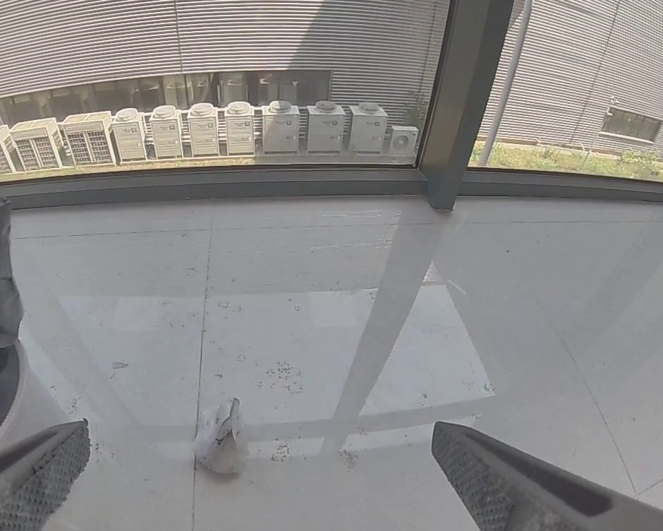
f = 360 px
**Question:** Tell me the distance from the viewpoint to the spot at pixel <26, 123>.
**Answer:** Approximately 789 millimeters.

**Question:** does the spot at pixel <520, 325> sit further than 1000 millimeters away from the lens
True or false?
**Answer:** False.

**Question:** Where along the depth axis is the spot at pixel <39, 212>, counting from the camera?
**Answer:** Approximately 867 millimeters.

